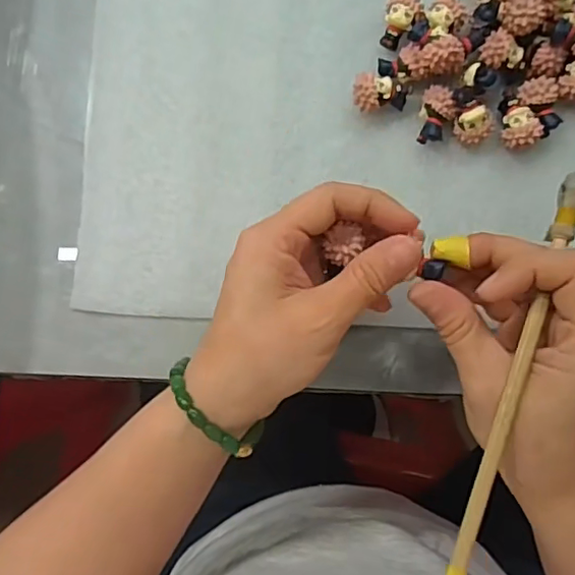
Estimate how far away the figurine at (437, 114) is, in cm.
32.0
